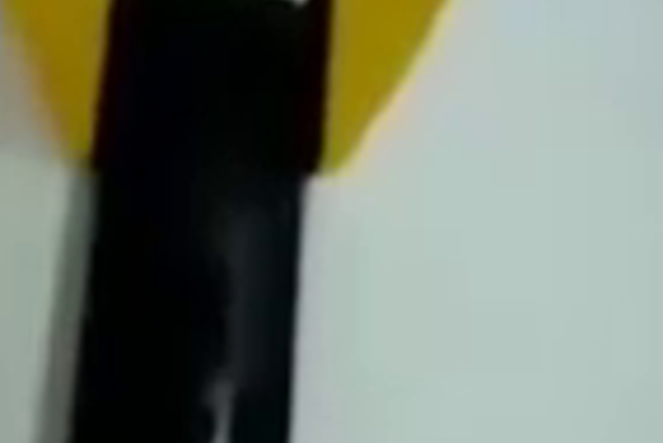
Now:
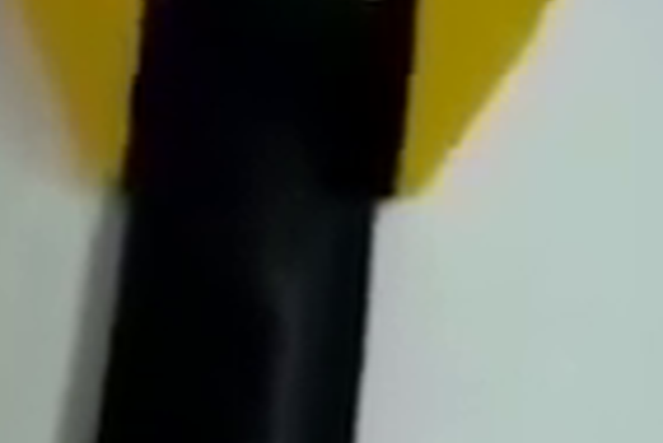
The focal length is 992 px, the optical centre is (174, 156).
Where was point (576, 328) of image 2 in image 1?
[493, 288]
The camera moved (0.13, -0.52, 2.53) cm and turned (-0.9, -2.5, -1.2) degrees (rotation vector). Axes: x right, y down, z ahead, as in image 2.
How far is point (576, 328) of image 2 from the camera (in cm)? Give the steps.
Match in image 1: (493, 288)
Lens distortion: too large to triangulate
Depth by eye ≈ 15.9 cm
